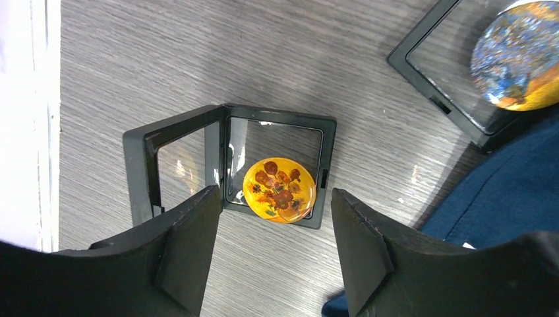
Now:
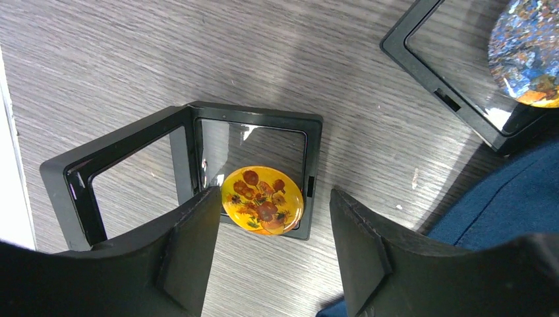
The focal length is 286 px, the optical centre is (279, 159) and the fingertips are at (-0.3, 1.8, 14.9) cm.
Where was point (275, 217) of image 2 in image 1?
[290, 204]
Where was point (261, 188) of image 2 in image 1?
[279, 177]
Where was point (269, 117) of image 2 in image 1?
[292, 116]
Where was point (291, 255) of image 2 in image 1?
[302, 247]
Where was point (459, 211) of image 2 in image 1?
[452, 202]
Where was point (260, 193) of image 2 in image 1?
[278, 182]
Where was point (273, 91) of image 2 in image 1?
[295, 96]
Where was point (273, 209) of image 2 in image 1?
[289, 196]
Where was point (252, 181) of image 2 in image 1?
[271, 171]
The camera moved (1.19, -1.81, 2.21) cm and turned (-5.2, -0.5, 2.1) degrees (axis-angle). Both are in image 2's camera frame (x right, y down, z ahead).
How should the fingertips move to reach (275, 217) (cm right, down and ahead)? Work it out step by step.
Same point in image 1: (290, 204)
Lens distortion: small
Corrected for the turn = (290, 204) rotated by (5.2, 0.5, -2.1) degrees = (294, 177)
Shift in y = 177 - 217 = -40 px
Pixels from centre = 177 - 159 = 18 px
Depth = (focal length * move down - pixels from centre * move ahead) / shift = (286 * (-1.81) - 18 * 2.21) / (-40) = (-517.66 - 39.78) / (-40) = -557.44 / (-40) = 13.9 cm
Right of the camera = (x - centre x) * depth / focal length = (275 - 279) * 13.9 / 286 = -0.2 cm
Down from the camera = (y - centre y) * depth / focal length = (217 - 159) * 13.9 / 286 = 2.8 cm
Offset = (right, down, depth) - fingertips = (-0.2, 2.8, 13.9) - (-0.3, 1.8, 14.9) = (0.1, 1.0, -1.0) cm
Between the fingers? yes
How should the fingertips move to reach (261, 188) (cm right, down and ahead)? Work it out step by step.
Same point in image 1: (279, 177)
Lens distortion: small
Corrected for the turn = (279, 177) rotated by (5.2, 0.5, -2.1) degrees = (282, 151)
Shift in y = 151 - 188 = -37 px
Pixels from centre = 151 - 159 = -8 px
Depth = (focal length * move down - pixels from centre * move ahead) / shift = (286 * (-1.81) - (-8) * 2.21) / (-37) = (-517.66 - (-17.68)) / (-37) = -499.98 / (-37) = 13.5 cm
Right of the camera = (x - centre x) * depth / focal length = (261 - 279) * 13.5 / 286 = -0.8 cm
Down from the camera = (y - centre y) * depth / focal length = (188 - 159) * 13.5 / 286 = 1.4 cm
Offset = (right, down, depth) - fingertips = (-0.8, 1.4, 13.5) - (-0.3, 1.8, 14.9) = (-0.5, -0.4, -1.4) cm
Between the fingers? maybe
